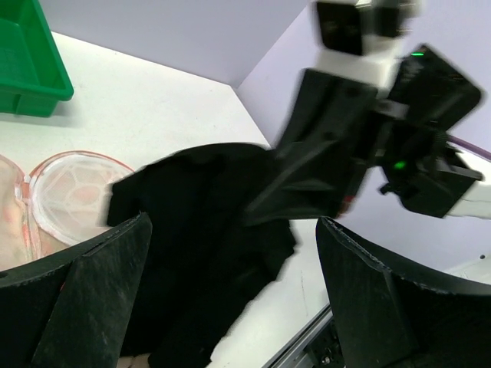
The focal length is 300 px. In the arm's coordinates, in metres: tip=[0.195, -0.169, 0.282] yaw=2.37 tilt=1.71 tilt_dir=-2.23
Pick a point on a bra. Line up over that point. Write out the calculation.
Bra: at (192, 207)
Going straight down, the gripper lands at: (161, 281)
Offset right in the image ≈ -0.012 m, after correcting for the viewing angle (in raw pixels, the point is right of the landing spot)
Offset up in the image ≈ 0.020 m
Image right, in the arm's axes = (cos(yaw), sin(yaw)) = (cos(2.37), sin(2.37)) = (-0.717, 0.697)
Image up, in the arm's axes = (-sin(yaw), cos(yaw)) = (-0.697, -0.717)
Move = offset right × image right + offset up × image up = -0.012 × (-0.717, 0.697) + 0.020 × (-0.697, -0.717) = (-0.005, -0.023) m
New position = tip + move = (0.195, -0.169) + (-0.005, -0.023) = (0.190, -0.192) m
Length of the move = √((-0.005)² + (-0.023)²) = 0.024 m
Lined up to begin with (within 0.02 m)? 0.024 ≥ 0.02, so no
